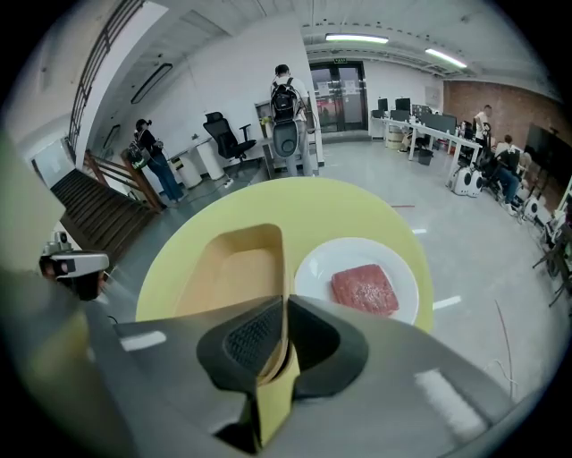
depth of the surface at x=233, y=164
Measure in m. Approximately 2.503 metres
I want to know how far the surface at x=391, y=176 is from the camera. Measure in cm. Approximately 170.6 centimetres
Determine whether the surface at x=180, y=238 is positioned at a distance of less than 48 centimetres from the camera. Yep
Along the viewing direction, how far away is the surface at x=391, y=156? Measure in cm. Approximately 229.9 centimetres
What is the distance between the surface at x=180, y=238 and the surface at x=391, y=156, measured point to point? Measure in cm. Approximately 364.2 centimetres
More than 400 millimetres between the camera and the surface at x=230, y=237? Nope
